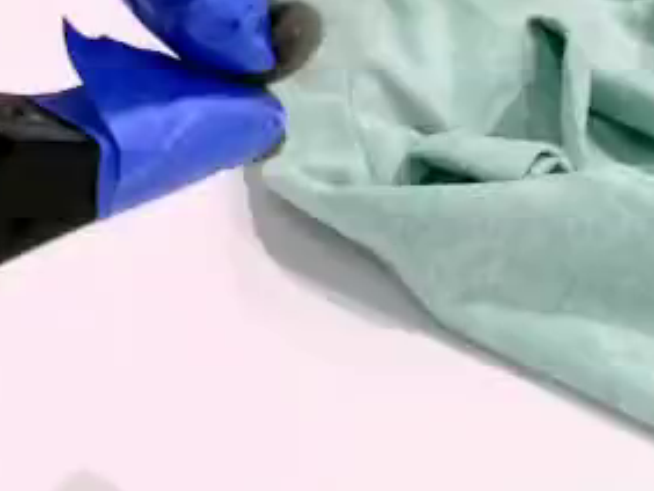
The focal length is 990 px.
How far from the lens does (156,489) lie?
165mm

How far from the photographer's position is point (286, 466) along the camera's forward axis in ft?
0.56

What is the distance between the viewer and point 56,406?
17.6 cm

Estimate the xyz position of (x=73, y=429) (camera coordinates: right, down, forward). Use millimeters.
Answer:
(-41, 32, 173)

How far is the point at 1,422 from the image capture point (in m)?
0.17

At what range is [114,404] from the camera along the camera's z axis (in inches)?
6.99

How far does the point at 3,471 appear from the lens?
166mm

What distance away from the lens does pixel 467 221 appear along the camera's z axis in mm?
183

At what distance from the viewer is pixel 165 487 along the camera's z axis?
16.6 cm

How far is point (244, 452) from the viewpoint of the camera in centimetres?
17.1

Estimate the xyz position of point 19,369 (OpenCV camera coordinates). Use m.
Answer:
(-0.053, 0.023, 0.182)
